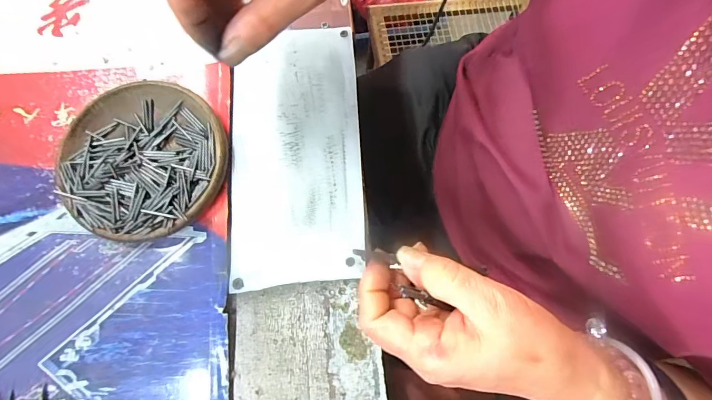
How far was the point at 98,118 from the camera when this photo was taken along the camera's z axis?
0.267 m

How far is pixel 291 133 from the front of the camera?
273mm

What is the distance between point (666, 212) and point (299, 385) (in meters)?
0.238

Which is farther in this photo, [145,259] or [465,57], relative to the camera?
[465,57]

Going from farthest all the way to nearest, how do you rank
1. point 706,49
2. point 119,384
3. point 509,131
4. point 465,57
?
point 465,57, point 509,131, point 119,384, point 706,49

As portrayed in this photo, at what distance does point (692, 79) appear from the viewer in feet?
0.606

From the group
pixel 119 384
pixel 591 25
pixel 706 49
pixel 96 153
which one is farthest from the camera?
pixel 96 153

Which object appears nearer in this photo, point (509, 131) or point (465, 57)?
point (509, 131)

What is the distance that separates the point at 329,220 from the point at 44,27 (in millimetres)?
282

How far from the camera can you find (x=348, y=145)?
0.274m

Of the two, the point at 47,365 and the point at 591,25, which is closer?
the point at 591,25

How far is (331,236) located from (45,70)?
25.9 centimetres

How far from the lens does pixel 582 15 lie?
20.8 cm

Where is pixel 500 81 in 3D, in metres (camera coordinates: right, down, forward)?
(0.128, -0.106, 0.329)

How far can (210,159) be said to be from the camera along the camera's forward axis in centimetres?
26.1

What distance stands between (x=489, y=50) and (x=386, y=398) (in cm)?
31.0

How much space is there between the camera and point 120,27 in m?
0.296

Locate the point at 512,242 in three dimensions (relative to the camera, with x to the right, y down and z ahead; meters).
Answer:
(0.134, 0.037, 0.317)

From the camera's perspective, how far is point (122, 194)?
0.248 metres

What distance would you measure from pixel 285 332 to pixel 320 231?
0.072 metres

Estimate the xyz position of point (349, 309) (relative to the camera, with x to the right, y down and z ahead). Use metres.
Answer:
(-0.004, 0.075, 0.253)

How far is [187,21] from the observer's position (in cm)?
18.4

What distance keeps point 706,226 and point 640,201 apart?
1.28 inches
